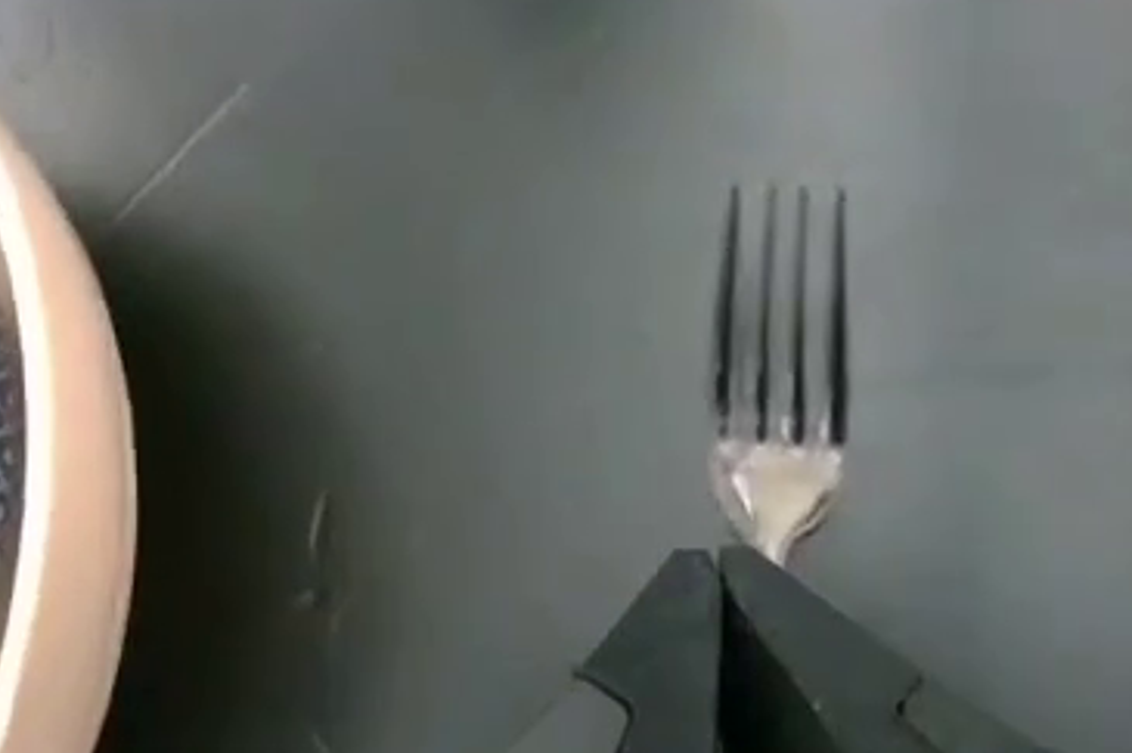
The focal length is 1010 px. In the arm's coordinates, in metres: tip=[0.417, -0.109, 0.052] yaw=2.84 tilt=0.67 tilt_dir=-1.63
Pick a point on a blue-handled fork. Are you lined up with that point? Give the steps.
Blue-handled fork: at (786, 348)
Spot straight below the gripper: (738, 625)
Offset right in the image ≈ 0.009 m
Offset up in the image ≈ 0.046 m
Image right, in the arm's axes = (cos(yaw), sin(yaw)) = (cos(2.84), sin(2.84)) = (-0.955, 0.297)
Image up, in the arm's axes = (-sin(yaw), cos(yaw)) = (-0.297, -0.955)
Move = offset right · image right + offset up · image up = 0.009 · (-0.955, 0.297) + 0.046 · (-0.297, -0.955) = (-0.022, -0.041) m
New position = tip + move = (0.417, -0.109) + (-0.022, -0.041) = (0.395, -0.150) m
Length of the move = √((-0.022)² + (-0.041)²) = 0.047 m
Lined up (within 0.02 m)? 0.047 ≥ 0.02, so no
